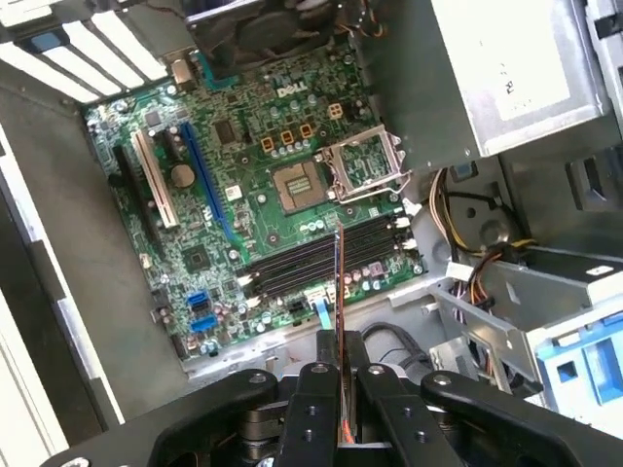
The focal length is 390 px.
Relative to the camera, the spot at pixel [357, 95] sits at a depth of 35.0 cm.
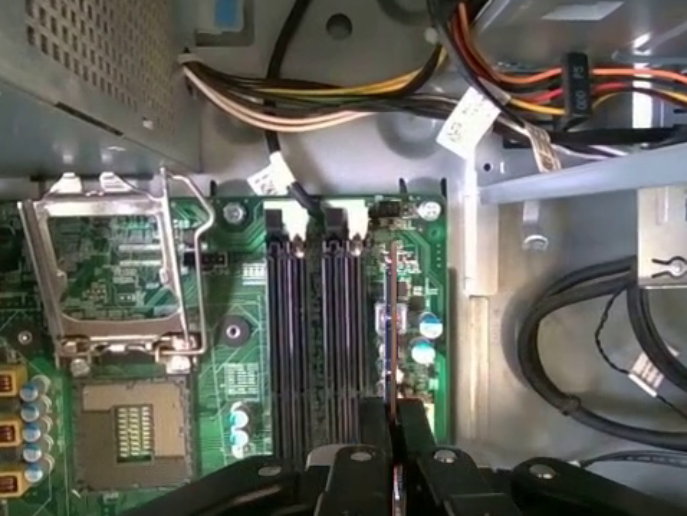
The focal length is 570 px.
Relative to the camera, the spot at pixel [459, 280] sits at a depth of 22.5 cm.
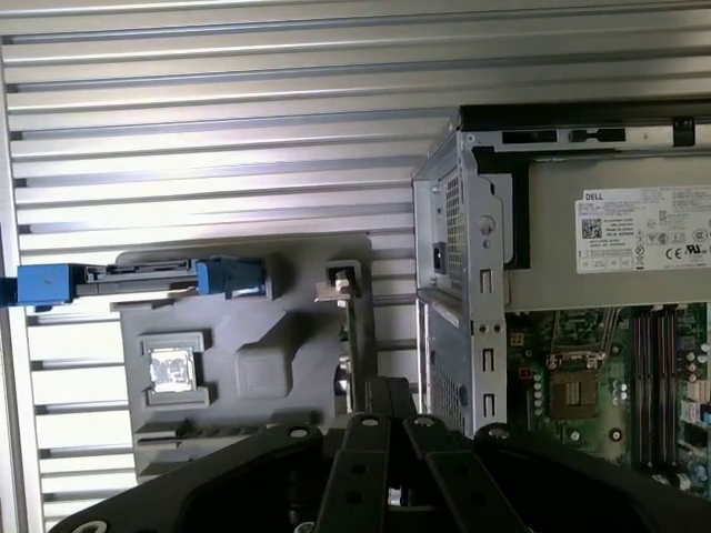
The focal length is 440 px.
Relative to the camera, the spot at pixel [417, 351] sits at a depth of 37.7 cm.
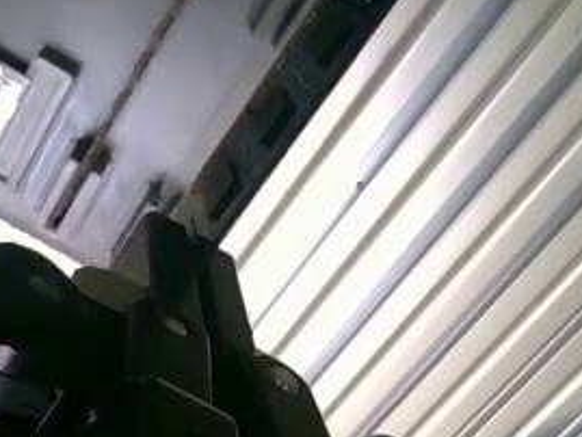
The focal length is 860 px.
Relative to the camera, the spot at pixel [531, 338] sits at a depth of 40.2 cm.
